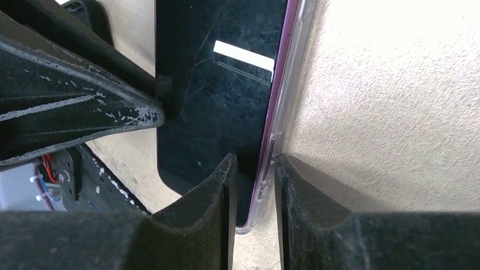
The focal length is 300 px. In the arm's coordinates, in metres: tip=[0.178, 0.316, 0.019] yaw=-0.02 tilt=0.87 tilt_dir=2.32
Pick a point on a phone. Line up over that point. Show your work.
Phone: at (236, 3)
Where the gripper would land: (256, 159)
Gap right in the picture: about -0.003 m
Gap up in the picture: about 0.072 m
Picture right, in the arm's axes = (cos(yaw), sin(yaw)) = (cos(-0.02), sin(-0.02)) = (1.000, -0.020)
Picture up, in the arm's axes = (-sin(yaw), cos(yaw)) = (0.020, 1.000)
Move = gap right * picture right + gap up * picture up = -0.003 * (1.000, -0.020) + 0.072 * (0.020, 1.000) = (-0.002, 0.072) m
Target = tip + move = (0.178, 0.316) + (-0.002, 0.072) = (0.176, 0.388) m
Distance to move = sqrt((-0.002)^2 + 0.072^2) = 0.072 m
Lined up before moving (within 0.02 m)? 0.072 >= 0.02, so no
